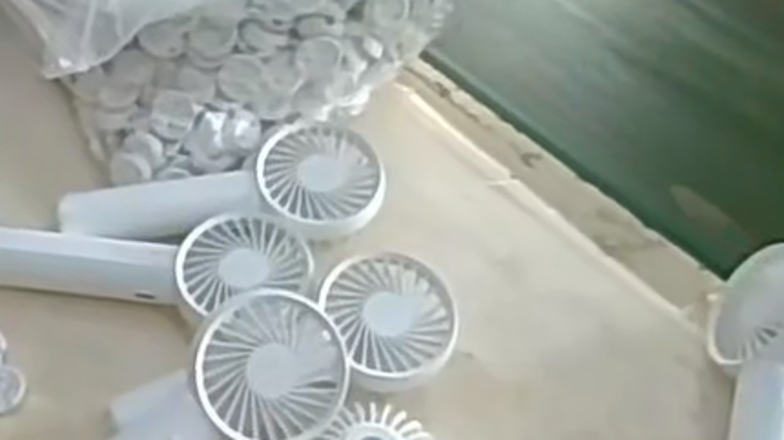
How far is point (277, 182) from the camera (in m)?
0.53
